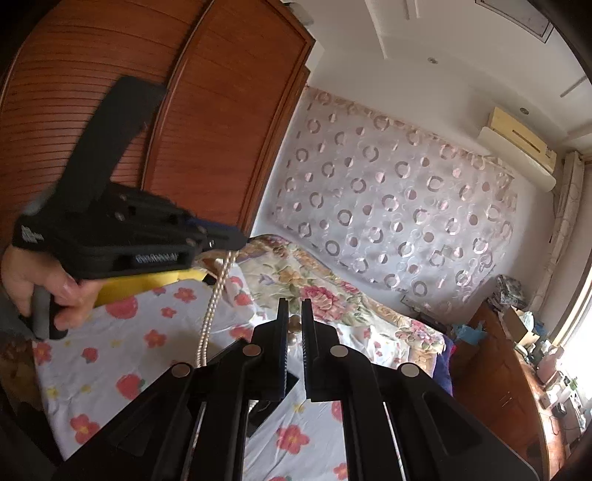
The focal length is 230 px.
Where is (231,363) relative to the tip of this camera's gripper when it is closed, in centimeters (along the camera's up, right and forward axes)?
(-0.2, -2.3, -6.1)

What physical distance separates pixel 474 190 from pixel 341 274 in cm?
150.6

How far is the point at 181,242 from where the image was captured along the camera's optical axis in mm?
124

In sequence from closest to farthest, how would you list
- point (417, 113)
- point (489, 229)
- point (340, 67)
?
point (489, 229)
point (417, 113)
point (340, 67)

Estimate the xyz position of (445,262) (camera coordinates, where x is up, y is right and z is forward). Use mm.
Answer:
(-117, 1322, 1692)

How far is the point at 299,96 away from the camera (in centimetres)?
193.3

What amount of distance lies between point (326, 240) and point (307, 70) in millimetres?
1759

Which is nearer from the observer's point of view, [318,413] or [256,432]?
[256,432]

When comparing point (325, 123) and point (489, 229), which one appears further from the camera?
point (325, 123)

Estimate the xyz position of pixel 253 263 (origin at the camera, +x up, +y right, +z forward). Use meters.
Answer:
(-0.072, -0.218, 1.188)

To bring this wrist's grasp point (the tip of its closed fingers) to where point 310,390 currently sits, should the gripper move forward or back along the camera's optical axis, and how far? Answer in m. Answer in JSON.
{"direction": "back", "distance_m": 0.062}

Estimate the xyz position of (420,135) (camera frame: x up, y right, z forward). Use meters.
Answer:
(0.988, 1.092, 1.587)

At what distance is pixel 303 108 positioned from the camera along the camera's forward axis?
6.591 ft

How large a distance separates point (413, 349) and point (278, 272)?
85.5cm

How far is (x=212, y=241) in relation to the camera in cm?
16.4

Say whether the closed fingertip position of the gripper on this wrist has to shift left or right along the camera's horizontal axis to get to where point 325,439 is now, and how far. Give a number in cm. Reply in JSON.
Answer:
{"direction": "right", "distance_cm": 5.1}

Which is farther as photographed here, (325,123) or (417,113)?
(325,123)

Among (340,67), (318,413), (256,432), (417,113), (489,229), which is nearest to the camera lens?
(256,432)

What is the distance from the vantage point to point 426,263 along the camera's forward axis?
5.864 ft

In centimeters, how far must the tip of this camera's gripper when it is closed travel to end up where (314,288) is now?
115.3

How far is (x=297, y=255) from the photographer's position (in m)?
1.46

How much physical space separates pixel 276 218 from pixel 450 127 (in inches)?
77.59

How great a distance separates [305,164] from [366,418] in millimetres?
2272

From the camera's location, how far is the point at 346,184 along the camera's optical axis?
6.555ft

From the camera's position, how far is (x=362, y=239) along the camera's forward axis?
6.675 feet

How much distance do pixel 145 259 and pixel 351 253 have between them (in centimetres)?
210.2

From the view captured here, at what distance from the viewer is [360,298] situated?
1329 mm
